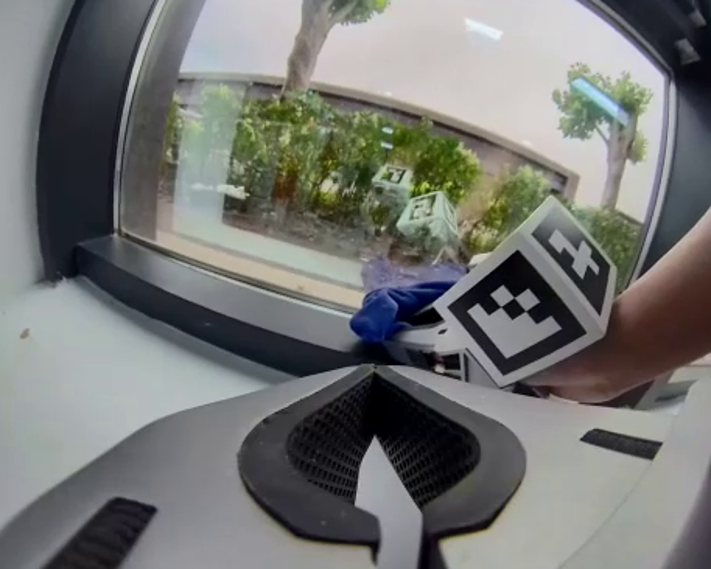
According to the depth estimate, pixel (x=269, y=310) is 26 cm from the camera.
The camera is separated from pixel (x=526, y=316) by 10 cm.
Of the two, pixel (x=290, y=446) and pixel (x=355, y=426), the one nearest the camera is pixel (x=290, y=446).
